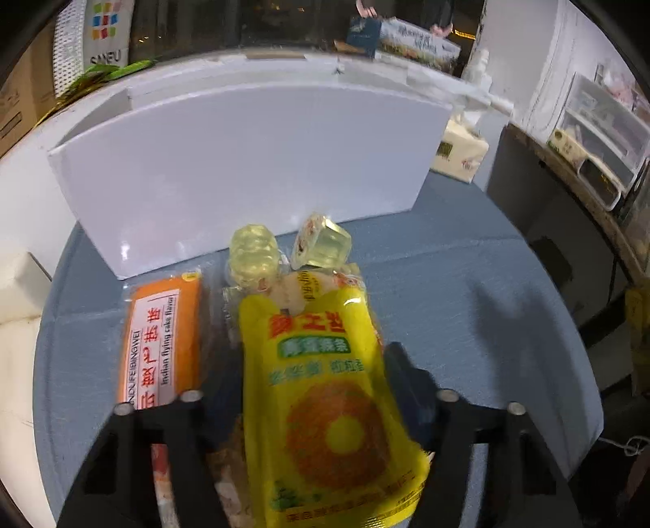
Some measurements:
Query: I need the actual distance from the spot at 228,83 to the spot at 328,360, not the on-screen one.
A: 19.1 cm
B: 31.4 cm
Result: B: 31.4 cm
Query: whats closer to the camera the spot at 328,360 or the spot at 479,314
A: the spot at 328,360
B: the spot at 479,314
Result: A: the spot at 328,360
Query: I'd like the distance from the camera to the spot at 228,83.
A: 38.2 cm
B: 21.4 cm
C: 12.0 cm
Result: B: 21.4 cm
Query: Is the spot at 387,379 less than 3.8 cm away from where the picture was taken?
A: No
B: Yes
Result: A: No
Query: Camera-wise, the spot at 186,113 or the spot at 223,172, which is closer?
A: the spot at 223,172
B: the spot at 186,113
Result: B: the spot at 186,113
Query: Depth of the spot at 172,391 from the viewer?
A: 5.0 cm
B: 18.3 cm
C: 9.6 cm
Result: C: 9.6 cm
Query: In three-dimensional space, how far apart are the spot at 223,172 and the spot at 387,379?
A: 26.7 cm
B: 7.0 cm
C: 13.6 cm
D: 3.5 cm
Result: C: 13.6 cm
